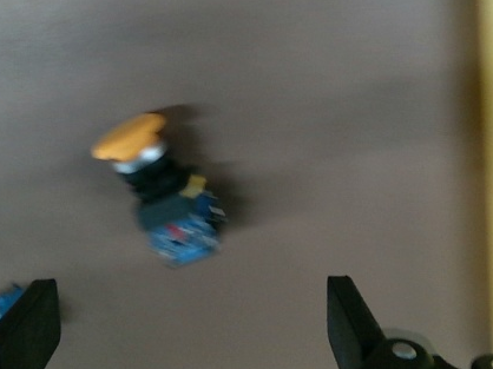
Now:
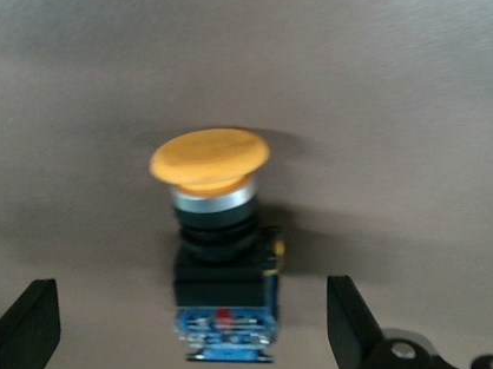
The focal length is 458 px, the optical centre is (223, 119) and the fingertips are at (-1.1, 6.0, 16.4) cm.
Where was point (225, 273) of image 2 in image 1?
[164, 203]
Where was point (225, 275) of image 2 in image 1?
[165, 205]
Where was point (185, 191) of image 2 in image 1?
[119, 161]
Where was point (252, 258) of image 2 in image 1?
[178, 189]
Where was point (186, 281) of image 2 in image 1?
[145, 217]
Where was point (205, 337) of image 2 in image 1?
[174, 250]
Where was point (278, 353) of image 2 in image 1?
[225, 247]
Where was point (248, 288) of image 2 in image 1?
[181, 208]
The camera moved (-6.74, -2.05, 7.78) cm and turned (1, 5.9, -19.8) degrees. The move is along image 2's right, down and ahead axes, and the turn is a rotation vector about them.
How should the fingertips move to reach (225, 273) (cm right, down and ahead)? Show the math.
In image 1: (164, 203)
Lens distortion: small
With the camera's turn undone = (164, 203) rotated by (-1, -5.9, 19.8) degrees = (89, 179)
Shift in x = 89 - 225 = -136 px
Pixels from centre = 89 - 223 = -134 px
Depth = (focal length · move right - pixels from centre · move ahead) / shift = (458 · (-6.74) - (-134) · 7.78) / (-136) = (-3086.92 - (-1042.52)) / (-136) = -2044.4 / (-136) = 15.0 cm
Right of the camera = (x - centre x) · depth / focal length = (225 - 223) · 15.0 / 458 = 0.1 cm
Down from the camera = (y - centre y) · depth / focal length = (273 - 119) · 15.0 / 458 = 5.0 cm
From the fingertips = (right, down, depth) - fingertips = (0.1, 5.0, 15.0) - (-1.1, 6.0, 16.4) = (1.2, -1.0, -1.4) cm
Is that point where the fingertips would close? maybe
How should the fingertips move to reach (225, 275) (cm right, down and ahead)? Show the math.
In image 1: (165, 205)
Lens distortion: small
With the camera's turn undone = (165, 205) rotated by (-1, -5.9, 19.8) degrees = (89, 182)
Shift in x = 89 - 225 = -136 px
Pixels from centre = 89 - 223 = -134 px
Depth = (focal length · move right - pixels from centre · move ahead) / shift = (458 · (-6.74) - (-134) · 7.78) / (-136) = (-3086.92 - (-1042.52)) / (-136) = -2044.4 / (-136) = 15.0 cm
Right of the camera = (x - centre x) · depth / focal length = (225 - 223) · 15.0 / 458 = 0.1 cm
Down from the camera = (y - centre y) · depth / focal length = (275 - 119) · 15.0 / 458 = 5.1 cm
From the fingertips = (right, down, depth) - fingertips = (0.1, 5.1, 15.0) - (-1.1, 6.0, 16.4) = (1.2, -0.9, -1.4) cm
Is that point where the fingertips would close? yes
